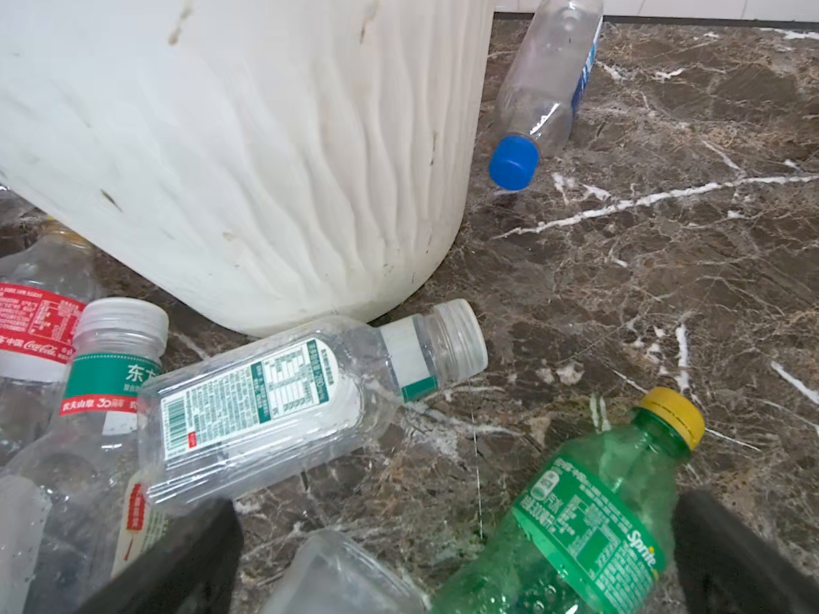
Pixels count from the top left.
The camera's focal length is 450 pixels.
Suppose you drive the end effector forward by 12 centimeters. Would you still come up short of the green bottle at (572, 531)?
no

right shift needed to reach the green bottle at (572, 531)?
yes

